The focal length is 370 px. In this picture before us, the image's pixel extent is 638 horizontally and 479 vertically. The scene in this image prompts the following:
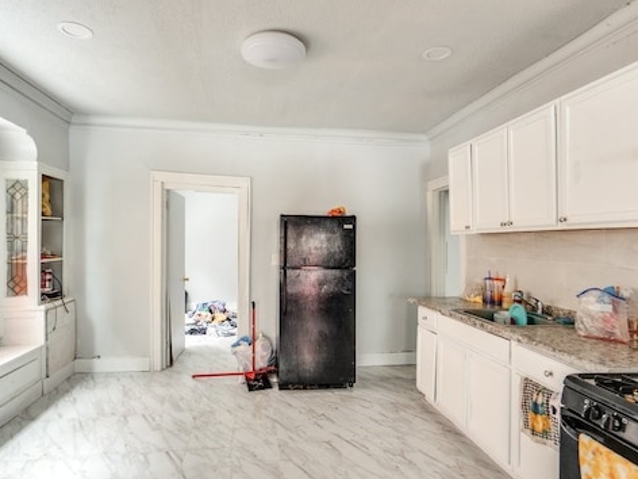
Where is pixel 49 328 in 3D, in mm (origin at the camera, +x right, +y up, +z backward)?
(-2354, -772, -3235)

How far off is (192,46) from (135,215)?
2070 millimetres

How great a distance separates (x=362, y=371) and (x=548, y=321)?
2096 mm

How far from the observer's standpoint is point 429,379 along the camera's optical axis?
2955 mm

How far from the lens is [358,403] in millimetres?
3139

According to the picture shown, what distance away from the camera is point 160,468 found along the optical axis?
2222 mm

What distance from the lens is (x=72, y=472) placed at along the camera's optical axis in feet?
7.12

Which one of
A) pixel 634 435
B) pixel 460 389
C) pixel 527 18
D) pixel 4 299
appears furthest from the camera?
pixel 4 299

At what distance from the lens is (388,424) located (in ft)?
9.14

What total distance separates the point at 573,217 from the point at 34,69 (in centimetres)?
360

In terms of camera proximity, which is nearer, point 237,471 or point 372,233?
point 237,471

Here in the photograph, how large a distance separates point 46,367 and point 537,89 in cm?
446

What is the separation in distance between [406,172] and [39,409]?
13.2 ft

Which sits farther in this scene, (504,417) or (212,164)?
(212,164)

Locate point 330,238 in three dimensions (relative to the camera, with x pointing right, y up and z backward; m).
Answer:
(0.11, 0.01, -3.44)

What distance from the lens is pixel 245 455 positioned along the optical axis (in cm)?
237

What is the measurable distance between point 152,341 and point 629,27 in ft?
14.3

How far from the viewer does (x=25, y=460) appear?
7.47ft

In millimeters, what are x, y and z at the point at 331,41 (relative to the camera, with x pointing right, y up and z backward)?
(78, 1190, -2220)

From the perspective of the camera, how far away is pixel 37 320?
3.14 meters

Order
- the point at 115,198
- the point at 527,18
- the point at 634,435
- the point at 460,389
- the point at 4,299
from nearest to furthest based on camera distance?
the point at 634,435
the point at 527,18
the point at 460,389
the point at 4,299
the point at 115,198

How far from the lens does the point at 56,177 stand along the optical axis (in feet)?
11.2
